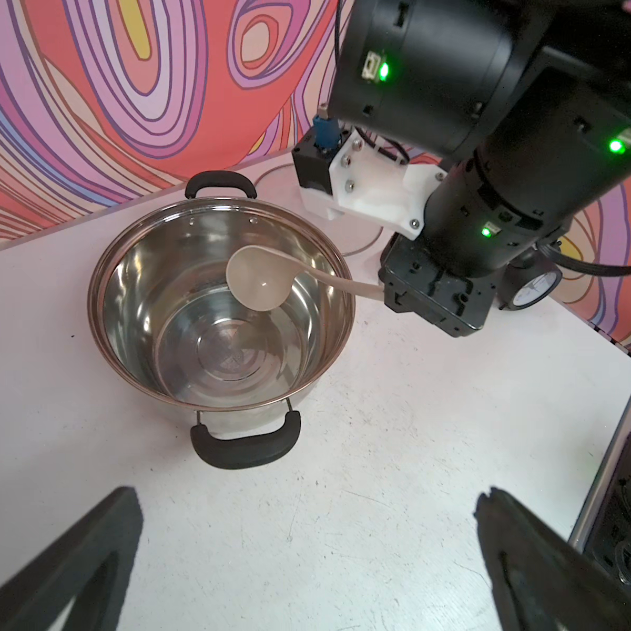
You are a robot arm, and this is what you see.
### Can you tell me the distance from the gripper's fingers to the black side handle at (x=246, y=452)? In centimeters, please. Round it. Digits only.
18

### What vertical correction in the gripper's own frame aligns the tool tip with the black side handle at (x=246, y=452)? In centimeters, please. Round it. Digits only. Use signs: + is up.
-12

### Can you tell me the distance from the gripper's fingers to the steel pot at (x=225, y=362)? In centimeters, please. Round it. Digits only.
36

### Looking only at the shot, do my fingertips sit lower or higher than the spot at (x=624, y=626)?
higher

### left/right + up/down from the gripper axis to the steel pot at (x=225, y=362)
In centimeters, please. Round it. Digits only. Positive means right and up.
(-10, -16)

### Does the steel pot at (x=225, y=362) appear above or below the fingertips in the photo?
above

